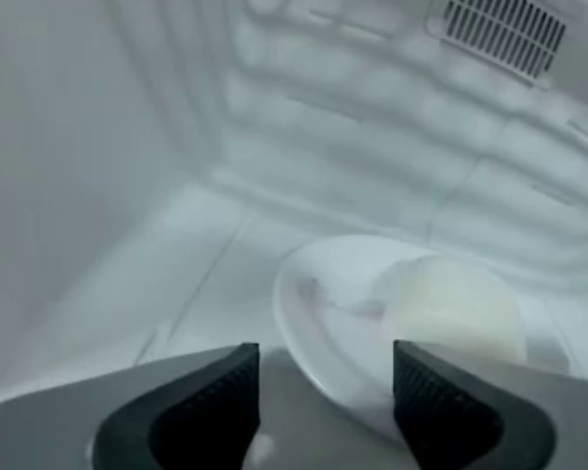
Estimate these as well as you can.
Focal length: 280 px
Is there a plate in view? Yep
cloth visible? Nope
